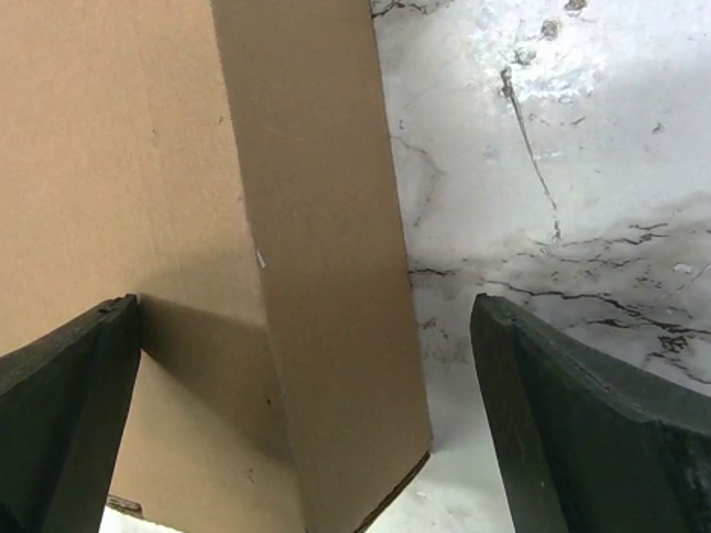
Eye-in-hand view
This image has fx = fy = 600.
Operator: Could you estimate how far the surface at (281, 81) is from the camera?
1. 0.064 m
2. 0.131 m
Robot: 2. 0.131 m
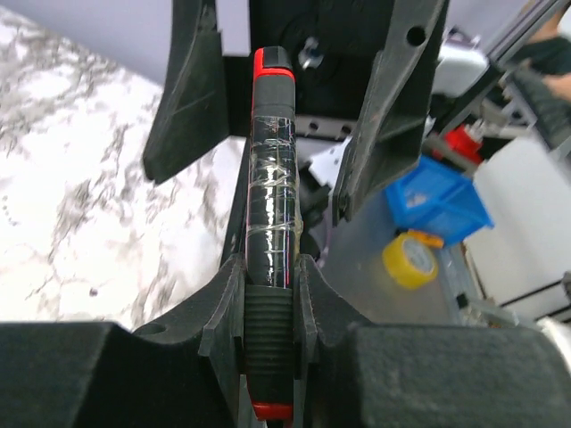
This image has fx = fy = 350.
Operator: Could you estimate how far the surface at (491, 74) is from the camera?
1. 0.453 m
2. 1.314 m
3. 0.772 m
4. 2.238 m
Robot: 1. 0.453 m
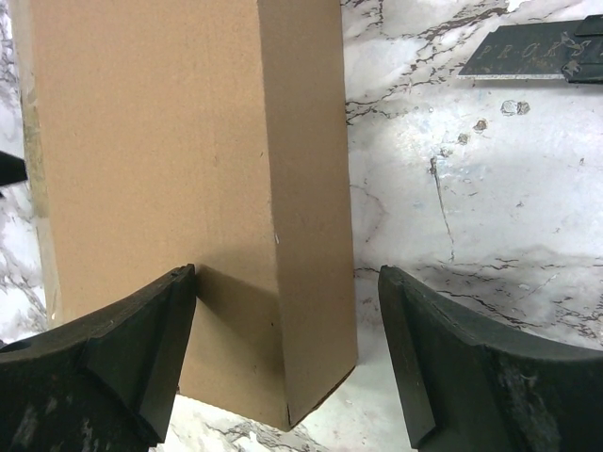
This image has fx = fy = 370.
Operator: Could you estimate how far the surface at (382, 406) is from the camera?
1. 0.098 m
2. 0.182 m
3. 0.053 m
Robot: 2. 0.182 m
